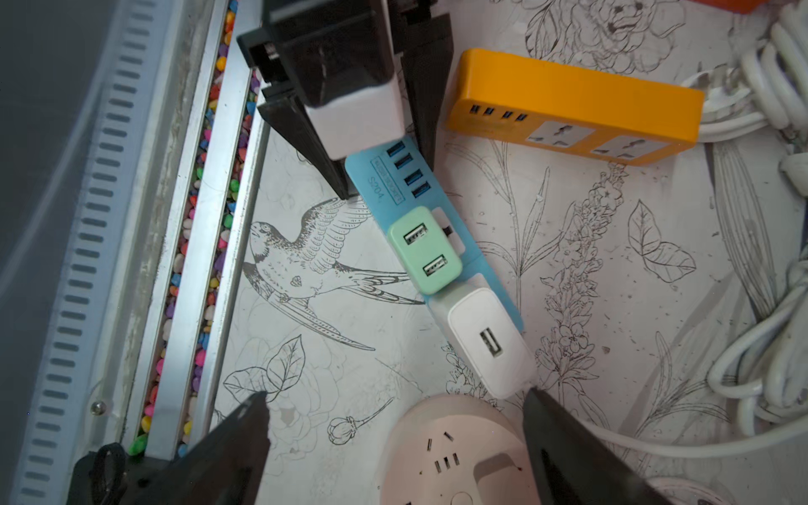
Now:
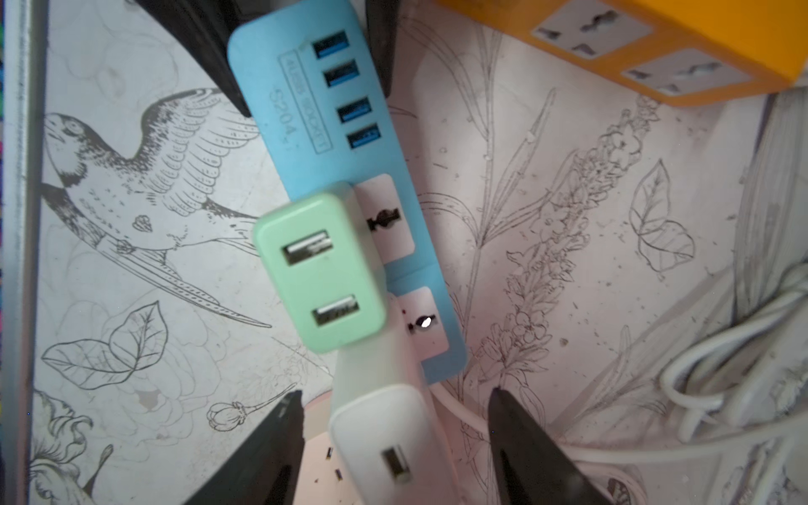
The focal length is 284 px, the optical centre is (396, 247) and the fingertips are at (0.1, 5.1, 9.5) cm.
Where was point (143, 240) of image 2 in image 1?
[296, 292]
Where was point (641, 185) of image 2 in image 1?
[630, 219]
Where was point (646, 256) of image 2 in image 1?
[654, 270]
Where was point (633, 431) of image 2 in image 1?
[704, 440]
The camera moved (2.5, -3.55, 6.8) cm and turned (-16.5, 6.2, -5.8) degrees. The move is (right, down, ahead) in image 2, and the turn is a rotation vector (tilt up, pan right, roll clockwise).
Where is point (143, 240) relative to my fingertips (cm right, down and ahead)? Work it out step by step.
Match in image 1: (296, 292)
Lens distortion: small
Without the rotation = (296, 292) rotated by (16.5, -6.2, 5.8) degrees = (260, 197)
Shift in x = 260 − 143 = 117 px
Pixels from centre = 260 − 396 = -136 px
Depth = (focal length × move right − pixels from centre × move ahead) ÷ shift = (284 × 2.5 − (-136) × 6.8) ÷ 117 = (710 − (-924.8)) ÷ 117 = 1634.8 ÷ 117 = 14.0 cm
Right of the camera = (x − centre x) × depth ÷ focal length = (143 − 396) × 14.0 ÷ 284 = -12.5 cm
Down from the camera = (y − centre y) × depth ÷ focal length = (240 − 247) × 14.0 ÷ 284 = -0.3 cm
Offset = (right, down, depth) − fingertips = (-12.5, -0.3, 14.0) − (0.1, 5.1, 9.5) = (-12.6, -5.4, 4.5) cm
Between the fingers? no
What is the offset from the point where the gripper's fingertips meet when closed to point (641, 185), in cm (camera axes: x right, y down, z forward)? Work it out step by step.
Match in image 1: (630, 219)
Lens distortion: small
Without the rotation = (630, 219) rotated by (16.5, -6.2, 5.8) degrees = (599, 160)
Shift in x = 599 − 641 = -42 px
Pixels from centre = 599 − 396 = 203 px
Depth = (focal length × move right − pixels from centre × move ahead) ÷ shift = (284 × 2.5 − 203 × 6.8) ÷ (-42) = (710 − 1380.4) ÷ (-42) = -670.4 ÷ (-42) = 16.0 cm
Right of the camera ≈ 13.8 cm
Down from the camera ≈ -3.2 cm
Offset = (right, down, depth) − fingertips = (13.8, -3.2, 16.0) − (0.1, 5.1, 9.5) = (13.7, -8.3, 6.5) cm
Between the fingers? no
